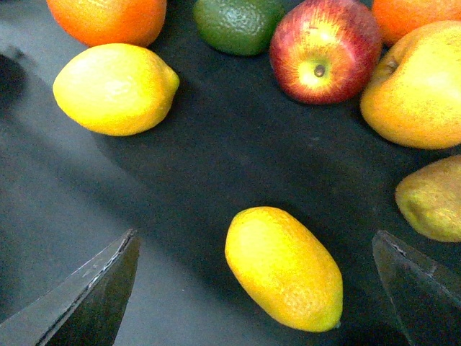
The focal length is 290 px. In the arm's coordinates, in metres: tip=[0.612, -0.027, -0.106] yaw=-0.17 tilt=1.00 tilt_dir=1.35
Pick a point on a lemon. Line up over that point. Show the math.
Lemon: pixel (284, 267)
Where the gripper would land: (233, 272)
Offset right in the picture ≈ 0.027 m
Offset up in the picture ≈ 0.002 m
Picture right, in the arm's axes = (cos(yaw), sin(yaw)) = (cos(-0.17), sin(-0.17)) = (0.986, -0.169)
Picture up, in the arm's axes = (-sin(yaw), cos(yaw)) = (0.169, 0.986)
Move = offset right · picture right + offset up · picture up = 0.027 · (0.986, -0.169) + 0.002 · (0.169, 0.986) = (0.027, -0.003) m
Target = tip + move = (0.612, -0.027) + (0.027, -0.003) = (0.639, -0.030) m
Distance to move = √(0.027² + (-0.003)²) = 0.027 m
Lined up already (within 0.02 m)? 0.027 ≥ 0.02, so no
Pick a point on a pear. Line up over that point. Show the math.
Pear: pixel (432, 198)
Where the gripper would land: (233, 272)
Offset right in the picture ≈ 0.125 m
Offset up in the picture ≈ 0.045 m
Picture right, in the arm's axes = (cos(yaw), sin(yaw)) = (cos(-0.17), sin(-0.17)) = (0.986, -0.169)
Picture up, in the arm's axes = (-sin(yaw), cos(yaw)) = (0.169, 0.986)
Move = offset right · picture right + offset up · picture up = 0.125 · (0.986, -0.169) + 0.045 · (0.169, 0.986) = (0.131, 0.023) m
Target = tip + move = (0.612, -0.027) + (0.131, 0.023) = (0.743, -0.004) m
Distance to move = √(0.131² + 0.023²) = 0.133 m
Lined up already (within 0.02 m)? 0.133 ≥ 0.02, so no
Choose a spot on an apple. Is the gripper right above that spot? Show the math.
Apple: pixel (324, 49)
Where the gripper would land: (233, 272)
Offset right in the picture ≈ 0.057 m
Offset up in the picture ≈ 0.140 m
Picture right, in the arm's axes = (cos(yaw), sin(yaw)) = (cos(-0.17), sin(-0.17)) = (0.986, -0.169)
Picture up, in the arm's axes = (-sin(yaw), cos(yaw)) = (0.169, 0.986)
Move = offset right · picture right + offset up · picture up = 0.057 · (0.986, -0.169) + 0.140 · (0.169, 0.986) = (0.080, 0.128) m
Target = tip + move = (0.612, -0.027) + (0.080, 0.128) = (0.692, 0.101) m
Distance to move = √(0.080² + 0.128²) = 0.151 m
Lined up (within 0.02 m)? 0.151 ≥ 0.02, so no
